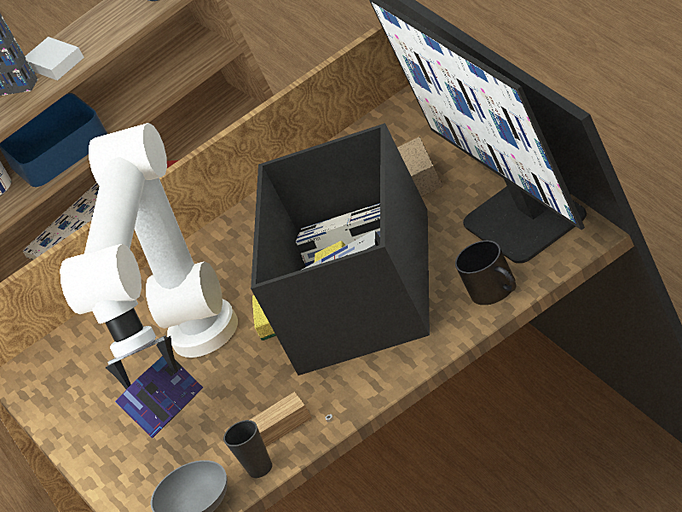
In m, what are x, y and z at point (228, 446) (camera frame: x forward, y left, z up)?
(5.182, 0.200, -0.337)

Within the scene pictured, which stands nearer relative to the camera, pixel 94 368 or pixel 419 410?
pixel 94 368

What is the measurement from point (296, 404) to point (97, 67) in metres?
1.144

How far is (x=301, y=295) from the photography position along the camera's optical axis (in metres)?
5.287

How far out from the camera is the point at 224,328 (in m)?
5.553

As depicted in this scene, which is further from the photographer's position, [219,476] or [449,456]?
[449,456]

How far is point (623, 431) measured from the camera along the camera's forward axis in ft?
19.618

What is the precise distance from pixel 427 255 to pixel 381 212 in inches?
9.84

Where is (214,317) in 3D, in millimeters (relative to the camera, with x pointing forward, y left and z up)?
(5571, 241, -116)

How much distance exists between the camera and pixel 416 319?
17.445 feet

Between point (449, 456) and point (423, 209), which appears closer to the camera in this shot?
point (423, 209)

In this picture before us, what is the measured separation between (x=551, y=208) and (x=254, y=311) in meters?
0.631

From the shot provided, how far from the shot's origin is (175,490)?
17.264 feet

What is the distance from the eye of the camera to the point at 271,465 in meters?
5.228

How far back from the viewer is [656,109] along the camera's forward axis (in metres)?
6.779

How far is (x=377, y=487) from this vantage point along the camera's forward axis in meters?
6.150

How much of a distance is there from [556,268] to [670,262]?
104.2cm
